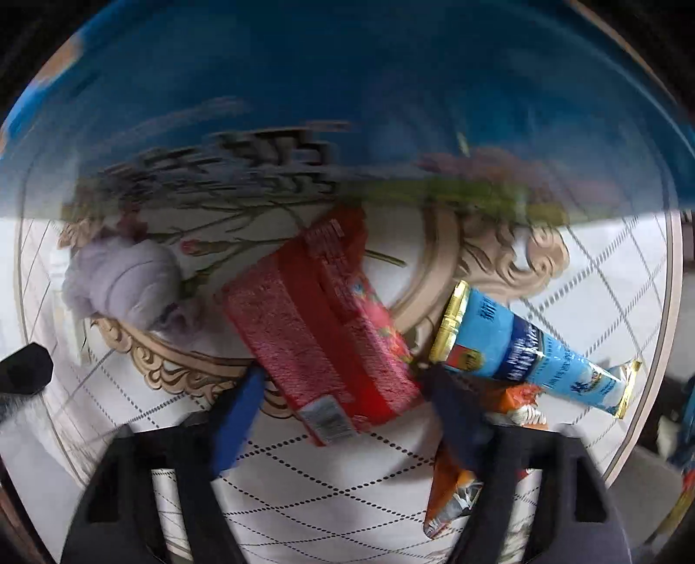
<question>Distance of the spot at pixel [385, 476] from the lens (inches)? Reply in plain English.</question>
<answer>Close to 5.5 in.</answer>
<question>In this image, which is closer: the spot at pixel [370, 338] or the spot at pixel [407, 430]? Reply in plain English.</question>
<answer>The spot at pixel [370, 338] is nearer.</answer>
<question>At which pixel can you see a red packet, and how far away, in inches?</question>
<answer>[322, 330], 4.4 in</answer>
